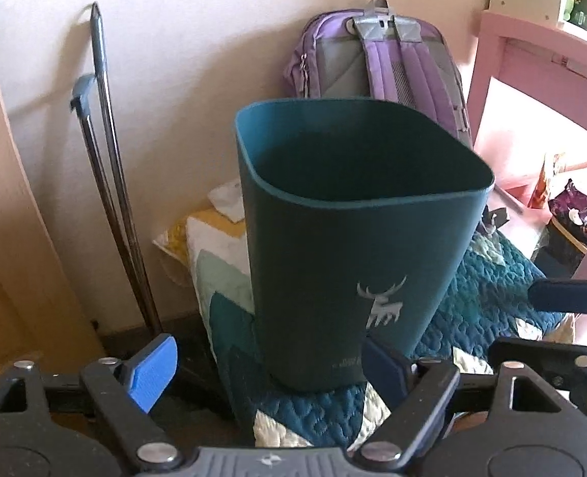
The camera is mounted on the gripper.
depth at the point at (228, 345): 51.7 cm
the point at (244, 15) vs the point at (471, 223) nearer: the point at (471, 223)
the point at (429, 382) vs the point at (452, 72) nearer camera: the point at (429, 382)
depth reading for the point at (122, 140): 61.5 cm
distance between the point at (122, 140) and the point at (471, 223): 57.3 cm
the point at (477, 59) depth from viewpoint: 75.5 cm
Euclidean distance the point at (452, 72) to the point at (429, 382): 71.5 cm
